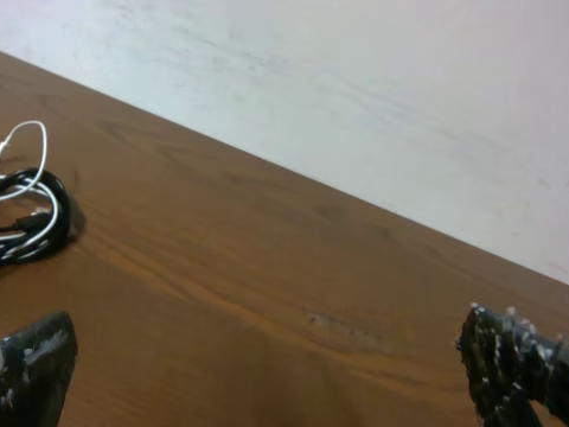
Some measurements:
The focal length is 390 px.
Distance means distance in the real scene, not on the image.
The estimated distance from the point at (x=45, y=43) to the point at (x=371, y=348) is 26.2 inches.
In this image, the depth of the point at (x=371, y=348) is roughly 13.7 inches.
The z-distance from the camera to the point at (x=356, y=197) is 24.3 inches.
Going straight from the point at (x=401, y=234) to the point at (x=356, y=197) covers 3.7 inches.
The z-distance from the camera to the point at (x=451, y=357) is 14.8 inches.
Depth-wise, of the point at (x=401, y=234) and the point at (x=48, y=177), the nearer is the point at (x=48, y=177).
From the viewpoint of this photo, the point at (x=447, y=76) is 20.4 inches away.
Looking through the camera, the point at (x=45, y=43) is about 23.6 inches away.
